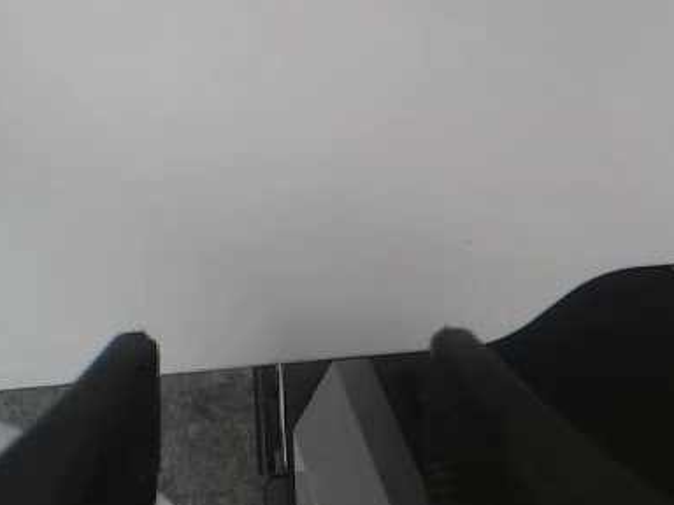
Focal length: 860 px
Q1. Depth estimate for the spot at pixel x=241, y=230, please.
A1. 31.3 cm

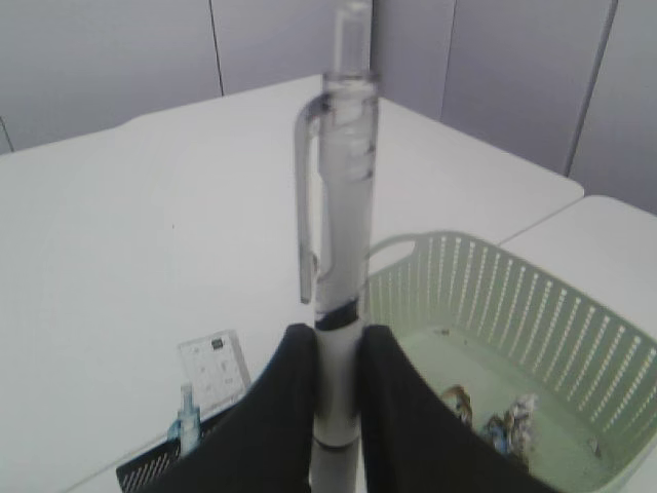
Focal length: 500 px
Q2. Depth estimate for the spot at pixel x=452, y=171, please.
A2. 71.4 cm

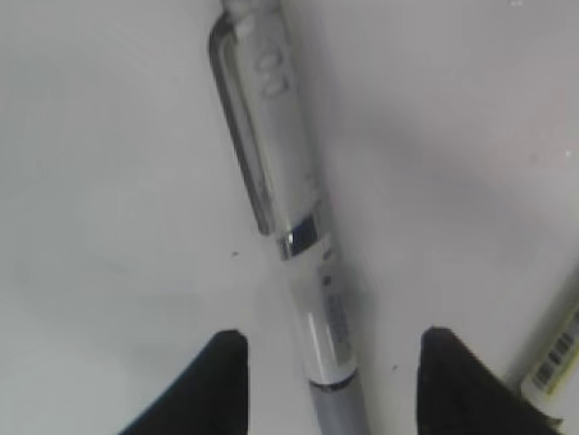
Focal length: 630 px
Q3. Depth estimate for the spot at pixel x=513, y=347, please.
A3. 14.3 cm

